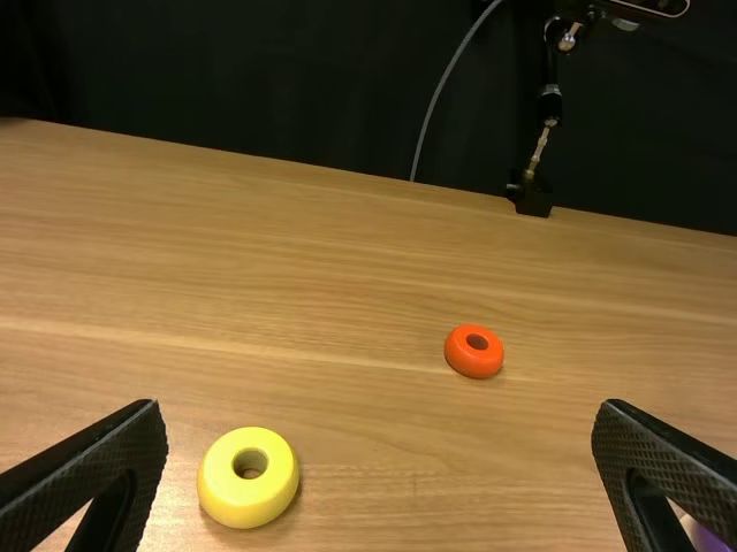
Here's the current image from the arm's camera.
Question: Is it the point at (x=217, y=293) or the point at (x=354, y=114) that's farther from the camera?
Answer: Probably the point at (x=354, y=114).

Question: Is it the point at (x=442, y=113) or the point at (x=308, y=237) that's farther from the camera?
Answer: Probably the point at (x=442, y=113).

Question: Is it the point at (x=399, y=22) or the point at (x=552, y=386) that's farther from the camera?
Answer: Probably the point at (x=399, y=22).

Question: Give me the direct distance from the point at (x=354, y=114) to the point at (x=399, y=22). In inches, please.
Answer: About 5.2 inches apart.

Question: Let me know the depth of the point at (x=498, y=354). In inches, please.
Answer: About 12.7 inches.

Question: Estimate how far the point at (x=552, y=386) lies from the point at (x=217, y=293) in the physical scene. In inches, please.
Answer: Approximately 10.4 inches.

